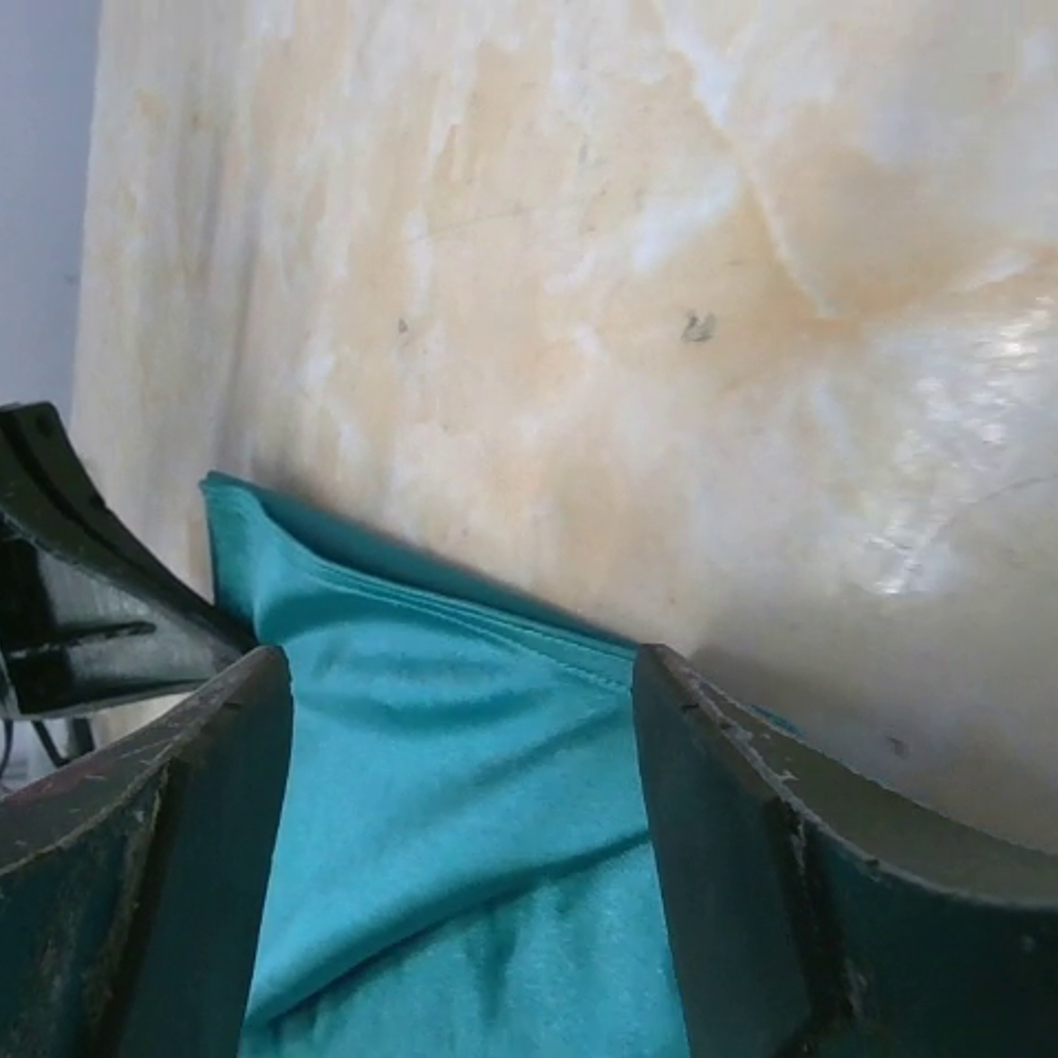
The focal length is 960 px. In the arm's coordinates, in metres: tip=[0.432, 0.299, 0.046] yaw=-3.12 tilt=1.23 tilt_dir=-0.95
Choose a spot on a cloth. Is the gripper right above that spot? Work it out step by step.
Cloth: at (466, 913)
Going straight down, the gripper lands at: (594, 658)
Gap right in the picture ≈ -0.045 m
Gap up in the picture ≈ -0.058 m
Picture right, in the arm's axes = (cos(yaw), sin(yaw)) = (cos(-3.12), sin(-3.12)) = (-1.000, -0.022)
Picture up, in the arm's axes = (-sin(yaw), cos(yaw)) = (0.022, -1.000)
Move = gap right * picture right + gap up * picture up = -0.045 * (-1.000, -0.022) + (-0.058) * (0.022, -1.000) = (0.044, 0.059) m
New position = tip + move = (0.432, 0.299) + (0.044, 0.059) = (0.476, 0.358) m
Length of the move = sqrt(0.044^2 + 0.059^2) = 0.074 m
Lined up (within 0.02 m)? 0.074 >= 0.02, so no
